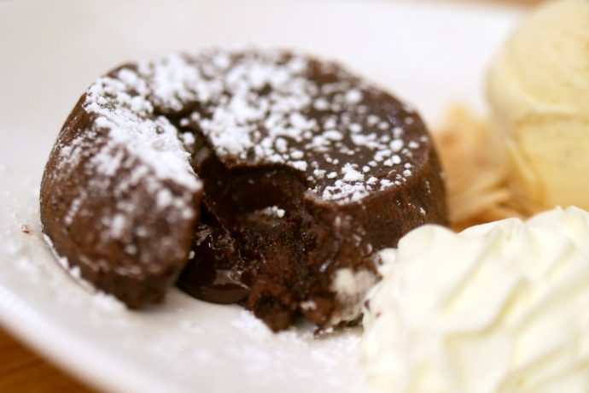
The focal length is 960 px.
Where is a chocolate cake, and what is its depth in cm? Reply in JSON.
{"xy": [239, 183], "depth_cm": 20.9}
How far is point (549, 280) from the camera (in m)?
0.177
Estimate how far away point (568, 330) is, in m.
0.173
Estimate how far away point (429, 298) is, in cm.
17.2
